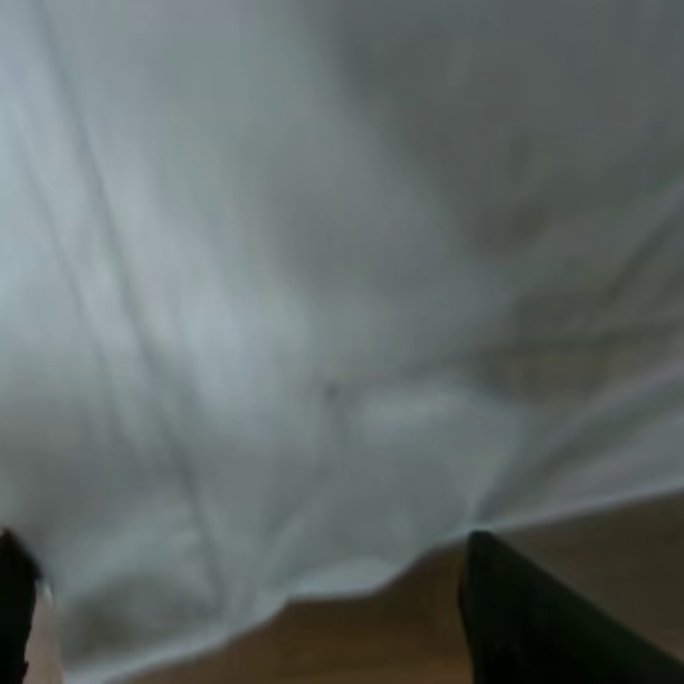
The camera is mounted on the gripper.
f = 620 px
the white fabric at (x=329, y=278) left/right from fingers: 1.1 centimetres to the right
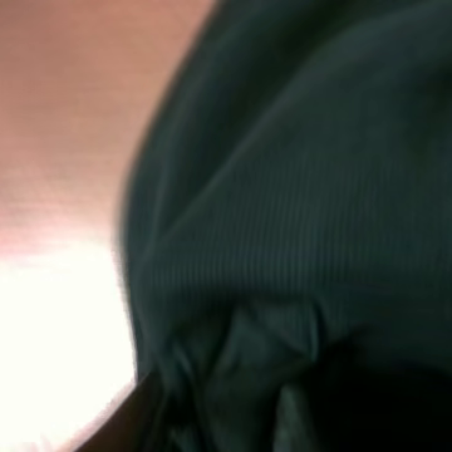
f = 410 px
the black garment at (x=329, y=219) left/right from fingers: 2.7 centimetres to the right
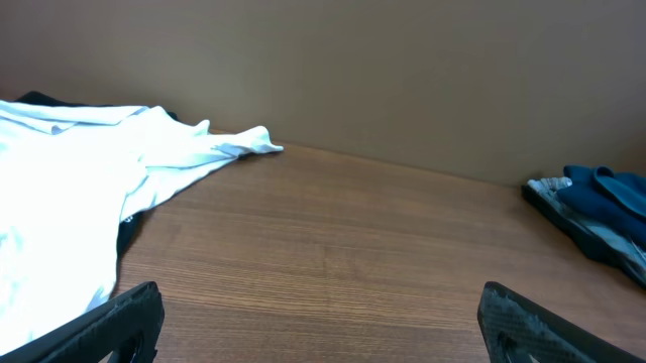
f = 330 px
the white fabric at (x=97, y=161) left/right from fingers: 27.2 centimetres to the left
